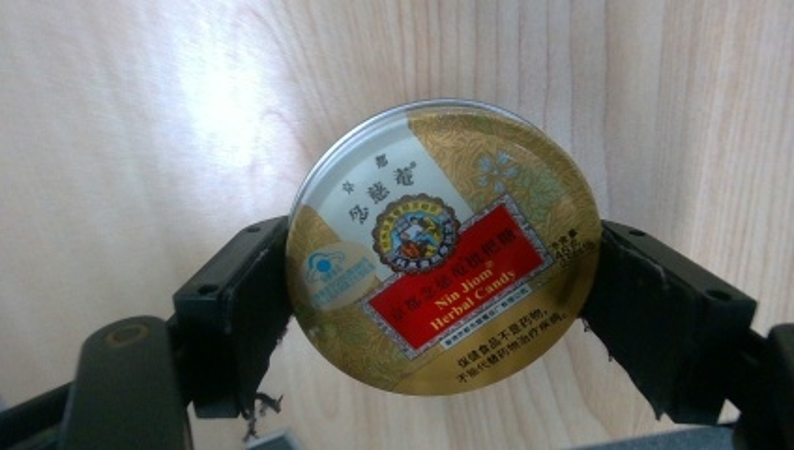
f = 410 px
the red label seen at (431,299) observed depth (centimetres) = 8.8
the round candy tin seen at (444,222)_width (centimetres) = 6.6
